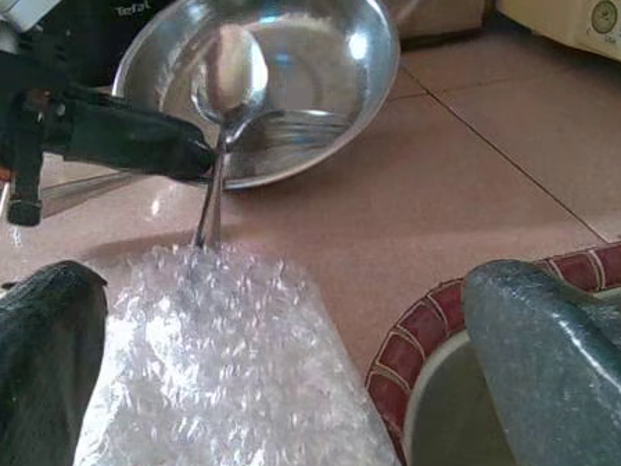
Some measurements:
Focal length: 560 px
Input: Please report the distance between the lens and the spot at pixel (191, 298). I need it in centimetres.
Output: 18.9
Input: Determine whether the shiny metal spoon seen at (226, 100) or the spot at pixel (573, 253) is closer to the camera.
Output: spot at pixel (573, 253)
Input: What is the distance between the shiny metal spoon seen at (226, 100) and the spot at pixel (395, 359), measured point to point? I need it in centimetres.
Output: 17.0
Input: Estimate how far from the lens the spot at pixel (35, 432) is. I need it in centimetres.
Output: 6.4
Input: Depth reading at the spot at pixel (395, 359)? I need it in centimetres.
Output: 21.7
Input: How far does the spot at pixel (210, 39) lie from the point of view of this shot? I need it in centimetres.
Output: 34.7
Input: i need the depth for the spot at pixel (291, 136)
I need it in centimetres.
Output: 31.8
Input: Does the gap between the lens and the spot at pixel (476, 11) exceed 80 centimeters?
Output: No.
